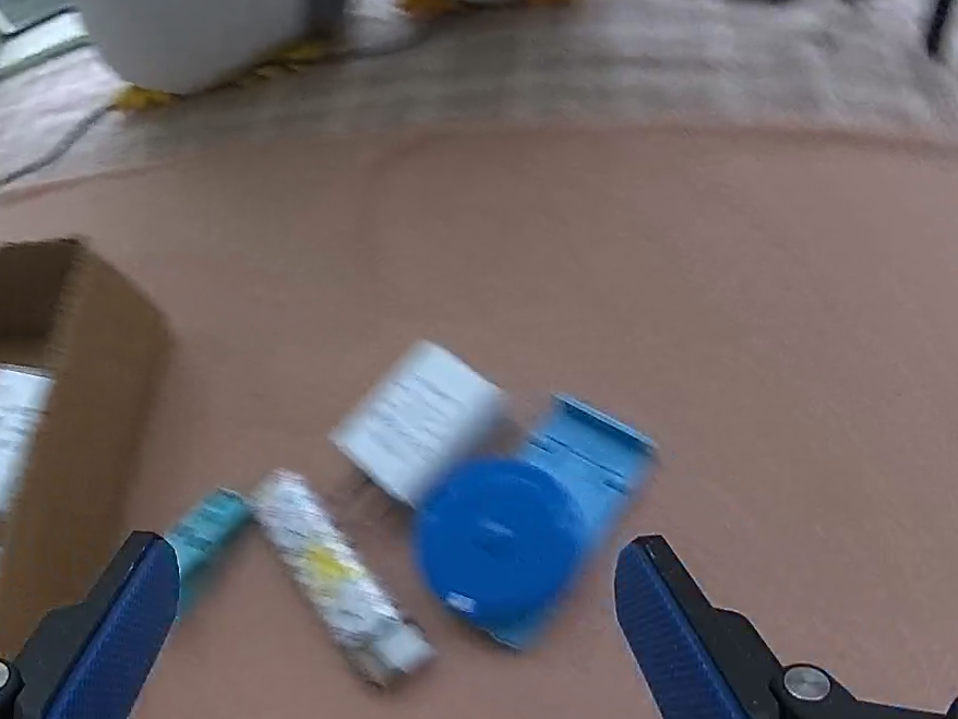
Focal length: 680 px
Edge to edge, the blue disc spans 5 cm.
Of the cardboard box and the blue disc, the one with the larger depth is the cardboard box.
